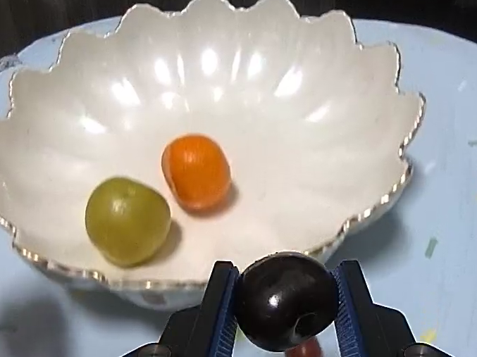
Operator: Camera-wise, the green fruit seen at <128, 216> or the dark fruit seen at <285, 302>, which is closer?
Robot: The dark fruit.
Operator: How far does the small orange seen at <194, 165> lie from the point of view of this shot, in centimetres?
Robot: 24.4 cm.
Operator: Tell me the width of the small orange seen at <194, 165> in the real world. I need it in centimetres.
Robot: 3.7 cm.
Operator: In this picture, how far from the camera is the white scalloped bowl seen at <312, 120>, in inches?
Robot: 12.7 in.
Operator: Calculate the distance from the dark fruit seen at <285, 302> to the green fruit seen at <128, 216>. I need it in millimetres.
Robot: 138 mm.
